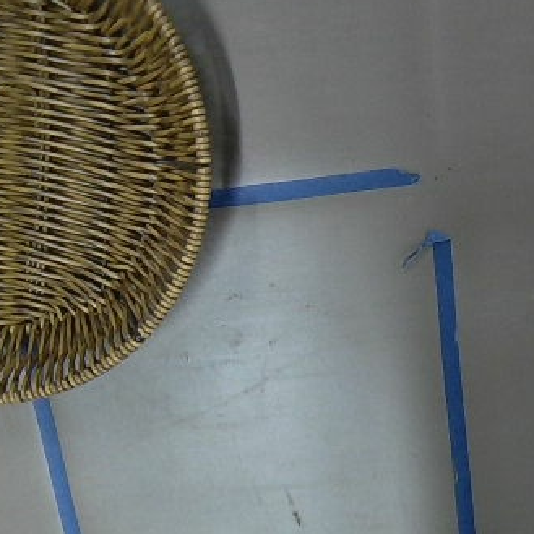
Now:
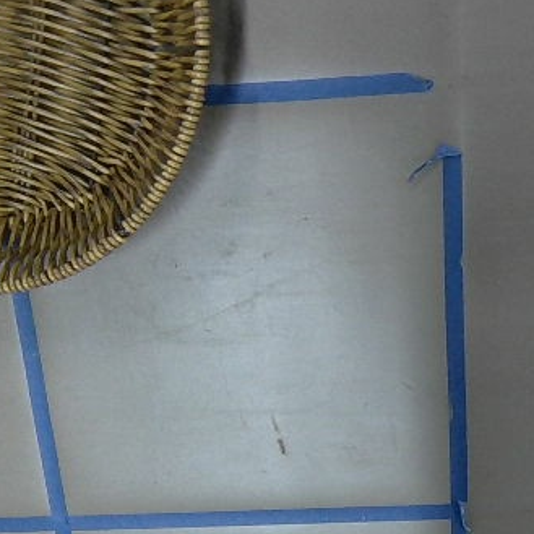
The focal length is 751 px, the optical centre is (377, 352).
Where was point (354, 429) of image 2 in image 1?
[365, 497]
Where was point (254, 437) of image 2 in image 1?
[270, 511]
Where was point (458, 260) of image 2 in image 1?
[453, 335]
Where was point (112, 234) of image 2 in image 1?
[128, 339]
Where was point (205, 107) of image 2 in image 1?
[209, 217]
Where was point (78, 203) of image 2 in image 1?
[91, 307]
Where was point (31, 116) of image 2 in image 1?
[42, 229]
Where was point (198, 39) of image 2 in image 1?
[200, 158]
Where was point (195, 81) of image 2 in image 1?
[199, 197]
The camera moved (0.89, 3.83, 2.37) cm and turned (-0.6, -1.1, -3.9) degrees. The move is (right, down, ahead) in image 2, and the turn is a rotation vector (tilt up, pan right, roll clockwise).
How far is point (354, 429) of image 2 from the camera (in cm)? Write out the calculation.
Match in image 1: (365, 497)
Lens distortion: small
Corrected for the turn = (365, 497) rotated by (0.6, 1.1, 3.9) degrees = (370, 488)
Disparity in y = 488 − 429 = 59 px
Pixels from centre = 488 − 352 = 136 px
Depth = (focal length × move down − pixels from centre × move ahead) ÷ disparity = (751 × 3.83 − 136 × 2.37) ÷ 59 = (2876.33 − 322.32) ÷ 59 = 2554.01 ÷ 59 = 43.3 cm
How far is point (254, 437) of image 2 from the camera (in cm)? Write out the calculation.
Match in image 1: (270, 511)
Lens distortion: small
Corrected for the turn = (270, 511) rotated by (0.6, 1.1, 3.9) degrees = (275, 495)
Disparity in y = 495 − 437 = 58 px
Pixels from centre = 495 − 352 = 143 px
Depth = (focal length × move down − pixels from centre × move ahead) ÷ disparity = (751 × 3.83 − 143 × 2.37) ÷ 58 = (2876.33 − 338.91) ÷ 58 = 2537.42 ÷ 58 = 43.7 cm
